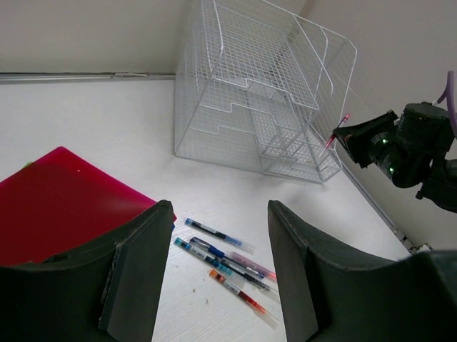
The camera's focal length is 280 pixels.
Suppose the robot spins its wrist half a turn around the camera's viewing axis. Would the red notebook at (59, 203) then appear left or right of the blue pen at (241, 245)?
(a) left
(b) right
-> (b) right
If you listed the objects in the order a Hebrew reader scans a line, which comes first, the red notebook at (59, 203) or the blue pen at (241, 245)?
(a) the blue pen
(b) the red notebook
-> (a) the blue pen
